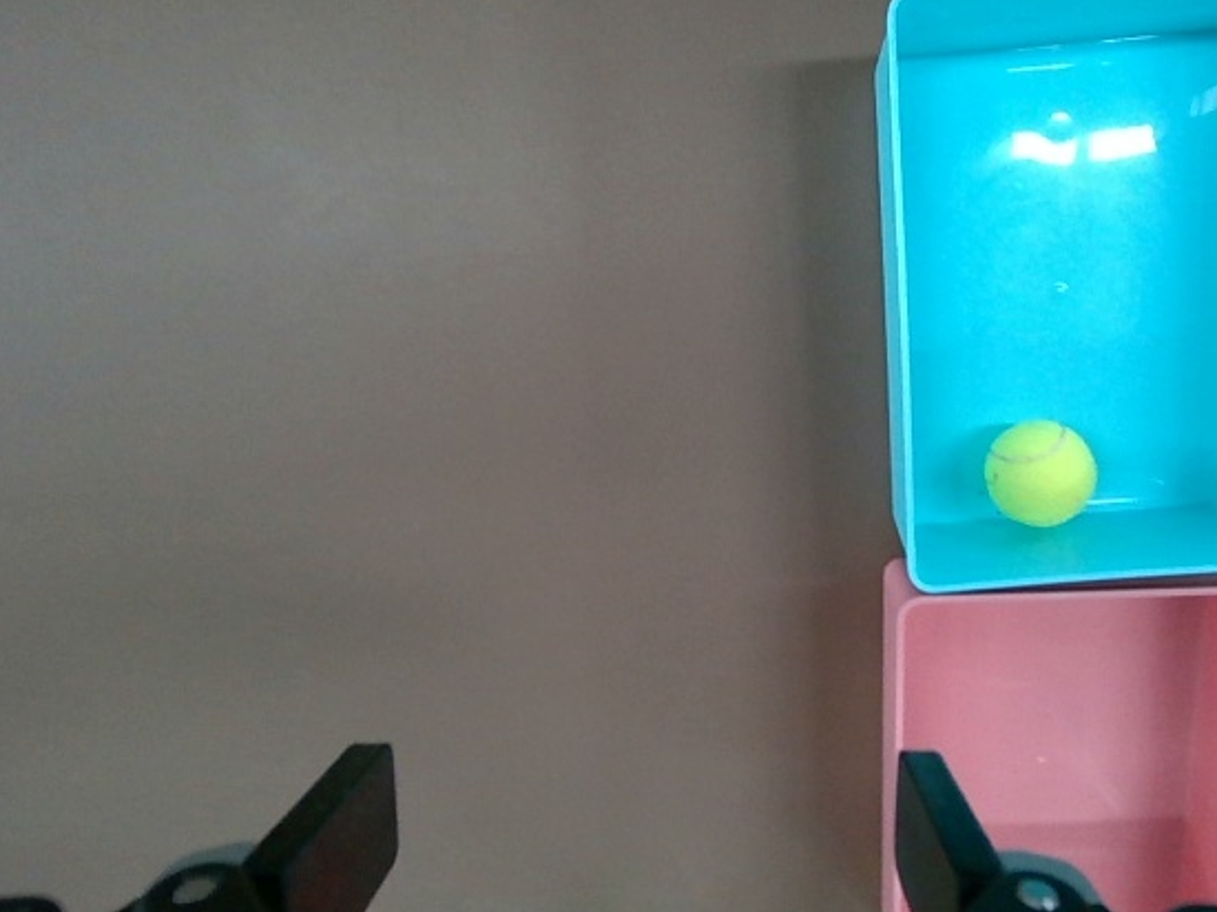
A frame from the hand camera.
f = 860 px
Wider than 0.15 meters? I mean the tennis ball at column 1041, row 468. nope
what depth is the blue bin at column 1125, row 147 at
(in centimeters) 53
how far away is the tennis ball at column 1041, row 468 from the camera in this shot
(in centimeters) 54
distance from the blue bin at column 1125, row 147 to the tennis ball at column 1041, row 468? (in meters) 0.21
